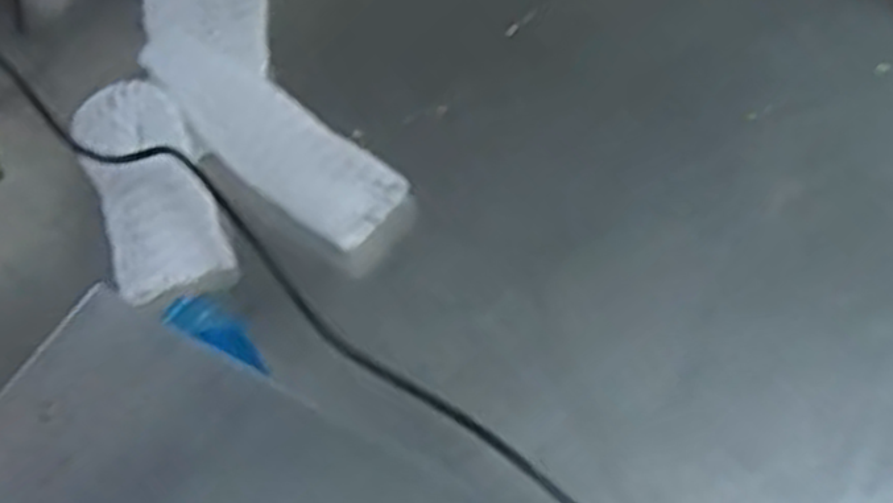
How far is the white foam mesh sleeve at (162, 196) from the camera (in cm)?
77.7
